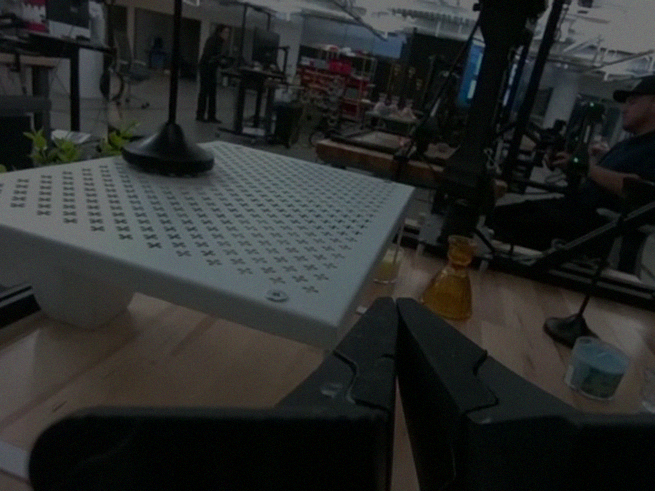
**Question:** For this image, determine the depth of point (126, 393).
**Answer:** 1.1 feet

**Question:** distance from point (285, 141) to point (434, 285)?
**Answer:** 10.9 feet

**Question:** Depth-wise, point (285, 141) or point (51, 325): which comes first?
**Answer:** Point (51, 325)

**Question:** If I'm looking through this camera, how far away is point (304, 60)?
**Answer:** 12.4 feet

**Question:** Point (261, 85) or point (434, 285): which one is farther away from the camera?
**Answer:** Point (261, 85)

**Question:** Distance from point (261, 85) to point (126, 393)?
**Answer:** 12.3 feet

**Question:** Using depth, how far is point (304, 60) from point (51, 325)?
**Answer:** 12.3 feet

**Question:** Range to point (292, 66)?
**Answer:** 12.7 feet

